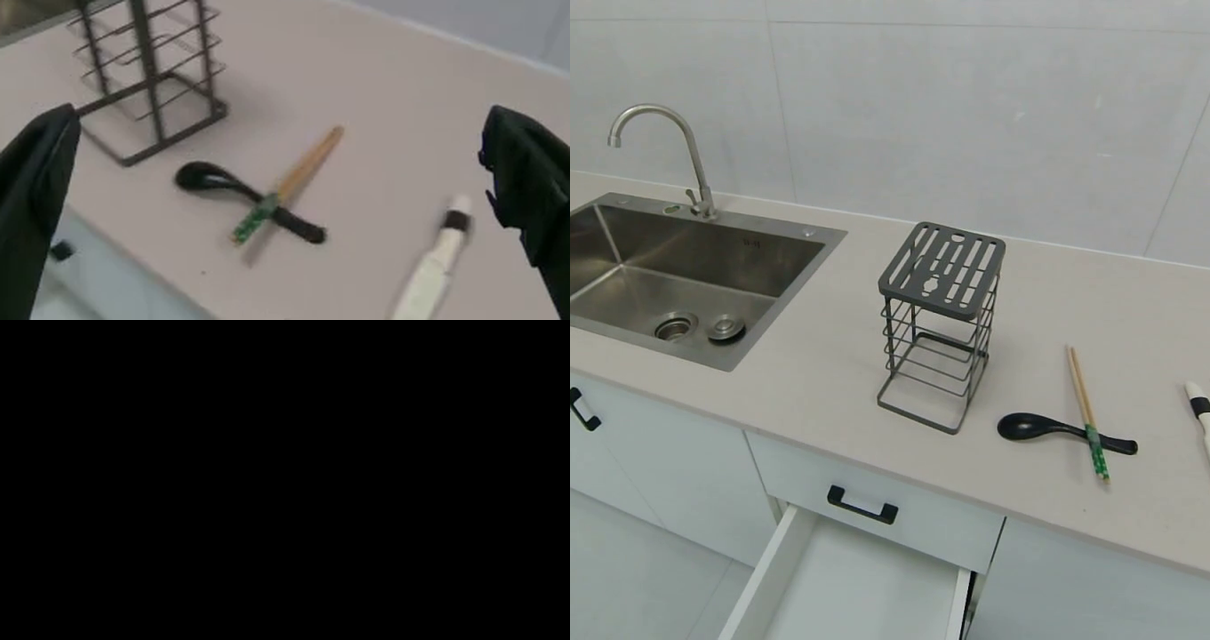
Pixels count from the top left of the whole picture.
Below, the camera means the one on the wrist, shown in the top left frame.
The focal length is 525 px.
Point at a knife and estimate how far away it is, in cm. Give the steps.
Position in the image: (428, 283)
Endpoints: (411, 273), (446, 290)
Apparent size = sqrt((446 - 411)^2 + (290 - 273)^2) = 39 px
Real size: about 3.1 cm
Distance from the camera = focal length * real size / apparent size = 525 * 3.1 / 39 = 41.7 cm
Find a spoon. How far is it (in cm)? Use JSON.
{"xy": [205, 178], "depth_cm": 52.2}
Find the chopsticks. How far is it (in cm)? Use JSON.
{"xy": [289, 184], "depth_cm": 52.7}
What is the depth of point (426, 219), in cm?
51.7
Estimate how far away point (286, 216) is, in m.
0.499
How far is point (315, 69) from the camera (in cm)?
74.2
